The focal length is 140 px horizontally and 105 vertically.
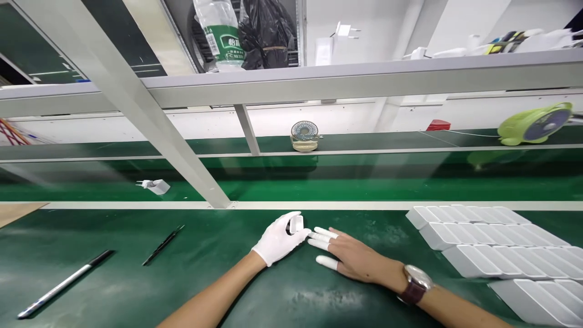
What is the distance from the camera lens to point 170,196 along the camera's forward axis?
2.089ft

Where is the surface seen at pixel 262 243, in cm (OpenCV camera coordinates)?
(-6.9, 22.9, 31.4)

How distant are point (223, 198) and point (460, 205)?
2.308 ft

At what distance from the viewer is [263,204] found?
1.652 feet

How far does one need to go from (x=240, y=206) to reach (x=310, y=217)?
0.812ft

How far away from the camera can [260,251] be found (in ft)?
0.988

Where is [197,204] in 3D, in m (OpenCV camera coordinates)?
(-0.348, 0.187, 0.511)

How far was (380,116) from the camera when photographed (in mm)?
2160

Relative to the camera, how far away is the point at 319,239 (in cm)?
35.1

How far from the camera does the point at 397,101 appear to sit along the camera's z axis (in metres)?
1.670

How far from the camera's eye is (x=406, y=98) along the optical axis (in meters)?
1.615

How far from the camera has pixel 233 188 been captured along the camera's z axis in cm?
54.9

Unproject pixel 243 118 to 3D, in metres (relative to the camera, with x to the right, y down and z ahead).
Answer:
(-0.236, -0.291, 0.665)

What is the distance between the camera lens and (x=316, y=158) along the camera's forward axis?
970 millimetres
